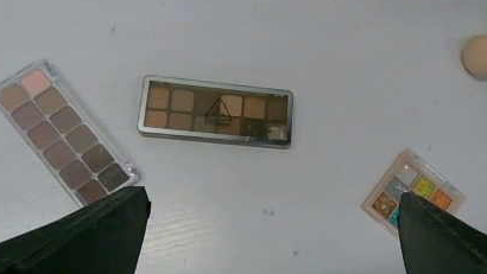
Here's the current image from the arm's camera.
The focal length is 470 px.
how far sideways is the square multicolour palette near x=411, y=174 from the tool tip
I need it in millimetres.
Right by 116 mm
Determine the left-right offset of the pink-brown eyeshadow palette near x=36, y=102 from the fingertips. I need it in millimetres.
Left by 201 mm
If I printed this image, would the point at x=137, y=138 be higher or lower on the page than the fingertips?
Higher
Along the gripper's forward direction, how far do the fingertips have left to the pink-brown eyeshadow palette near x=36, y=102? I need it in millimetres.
About 185 mm
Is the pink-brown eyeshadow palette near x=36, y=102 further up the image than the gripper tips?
Yes
